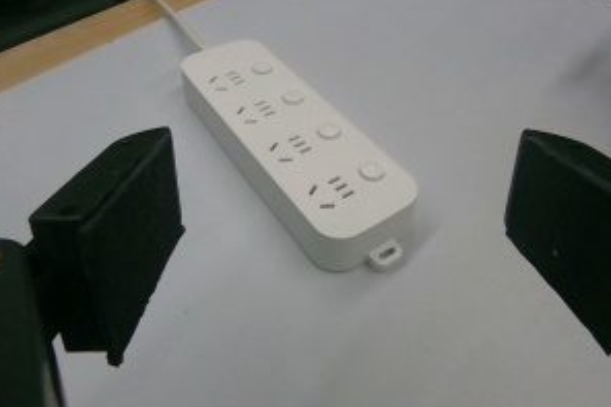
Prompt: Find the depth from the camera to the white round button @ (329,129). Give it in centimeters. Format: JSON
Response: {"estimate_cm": 28.3}

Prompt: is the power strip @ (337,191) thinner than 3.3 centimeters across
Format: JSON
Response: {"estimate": false}

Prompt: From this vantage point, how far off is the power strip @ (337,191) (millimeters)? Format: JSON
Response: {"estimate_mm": 250}

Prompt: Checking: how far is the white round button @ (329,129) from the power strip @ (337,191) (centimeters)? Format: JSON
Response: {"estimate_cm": 5.1}

